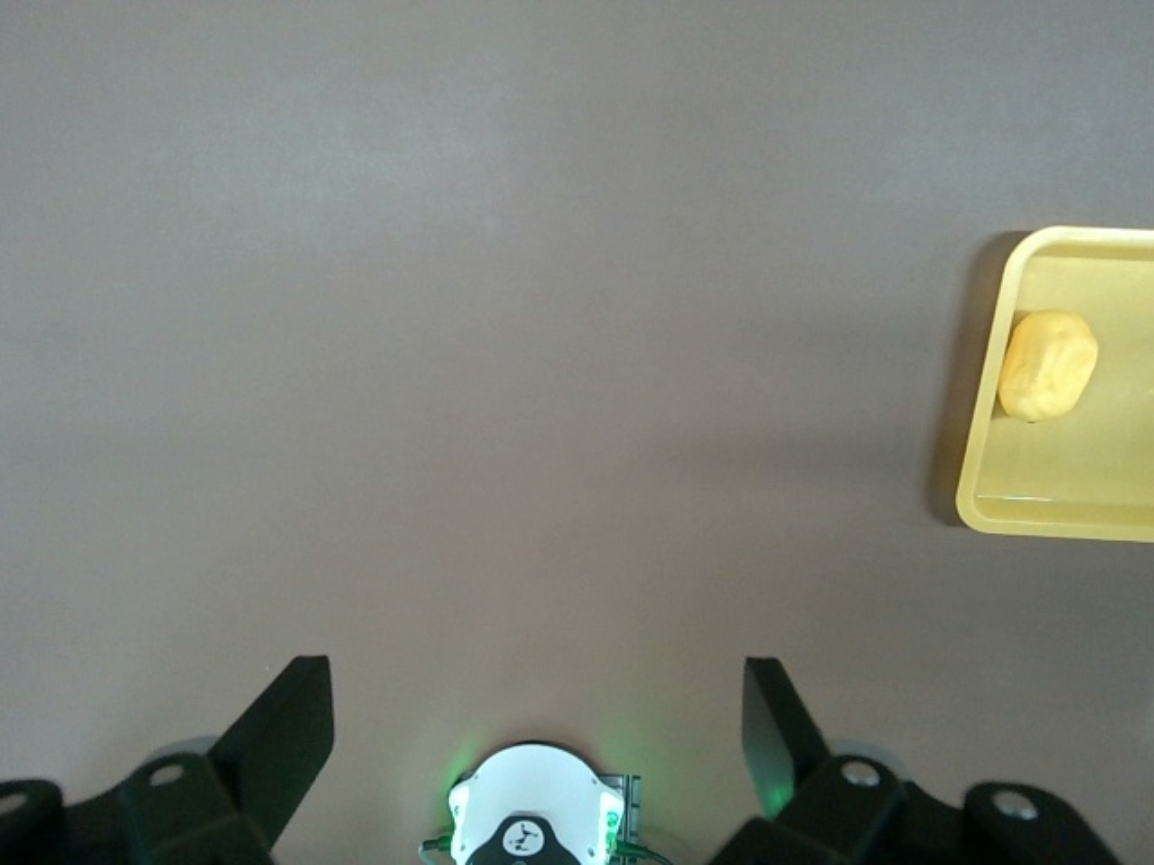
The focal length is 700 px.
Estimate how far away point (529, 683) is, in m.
0.709
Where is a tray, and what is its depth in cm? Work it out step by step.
Position in the image: (1071, 476)
Edges: (1054, 227), (1054, 536)
Size in pixels = 536 - 227 = 309 px
True size ≈ 26.3 cm
Distance from the camera = focal length · true size / size in pixels = 700 · 26.3 / 309 = 59.6 cm
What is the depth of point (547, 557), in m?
0.669
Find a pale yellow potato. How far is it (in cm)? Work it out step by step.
Position in the image: (1052, 352)
Edges: (1035, 421), (1062, 311)
Size in pixels = √((1062 - 1035)² + (421 - 311)²) = 113 px
True size ≈ 8.9 cm
Distance from the camera = focal length · true size / size in pixels = 700 · 8.9 / 113 = 55.1 cm
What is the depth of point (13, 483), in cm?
68.3
